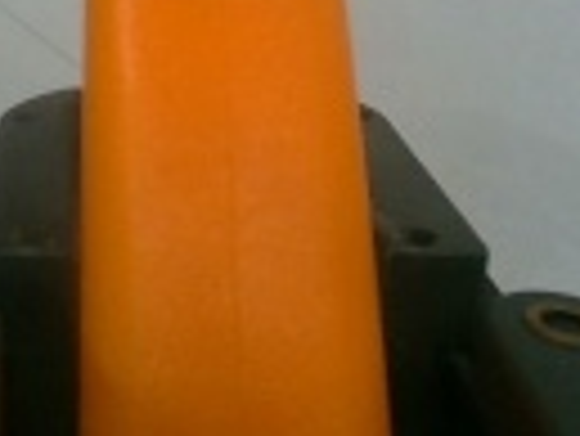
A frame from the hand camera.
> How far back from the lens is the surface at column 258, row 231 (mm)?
The range from the camera to the surface at column 258, row 231 is 76 millimetres.
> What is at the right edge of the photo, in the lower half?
It is a dark part with a brownish, metal-looking ring around a hole.
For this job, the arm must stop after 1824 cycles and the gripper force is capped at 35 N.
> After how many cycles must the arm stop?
The arm must stop after 1824 cycles.
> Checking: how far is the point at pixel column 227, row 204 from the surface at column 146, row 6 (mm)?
The direct distance between the point at pixel column 227, row 204 and the surface at column 146, row 6 works out to 19 millimetres.
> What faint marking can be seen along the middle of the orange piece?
A faint, thin line runs lengthwise along it.
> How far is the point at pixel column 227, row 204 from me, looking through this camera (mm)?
The camera sees the point at pixel column 227, row 204 at a depth of 77 millimetres.
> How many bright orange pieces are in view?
Just one.
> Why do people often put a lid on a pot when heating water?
A lid keeps heat in, so the water boils sooner.
